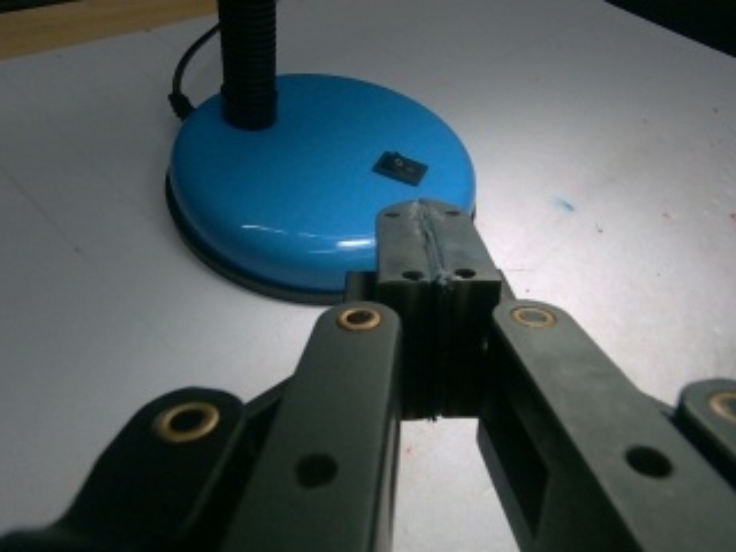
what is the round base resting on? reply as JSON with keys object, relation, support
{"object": "round base", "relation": "on", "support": "pale flat surface"}
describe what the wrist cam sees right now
The gripper is in the foreground with its two jaws together, over a pale grey-white surface. Just beyond it is a round, glossy blue base with a ribbed black stem rising out of frame. The surface has a few small coloured marks and is darker towards the corners.
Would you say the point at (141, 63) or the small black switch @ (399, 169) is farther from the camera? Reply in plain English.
Of the point at (141, 63) and the small black switch @ (399, 169), the more distant from the viewpoint is the point at (141, 63).
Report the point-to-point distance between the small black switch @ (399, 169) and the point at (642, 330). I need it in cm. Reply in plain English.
distance from the small black switch @ (399, 169) to the point at (642, 330) is roughly 12.7 centimeters
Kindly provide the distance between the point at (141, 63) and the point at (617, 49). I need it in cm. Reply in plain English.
Measured in 3D, the distance from the point at (141, 63) to the point at (617, 49) is 36.7 centimeters.
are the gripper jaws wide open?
No, the jaws are closed together.
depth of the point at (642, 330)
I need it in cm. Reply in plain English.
The point at (642, 330) has a depth from the camera of 21.1 centimeters.
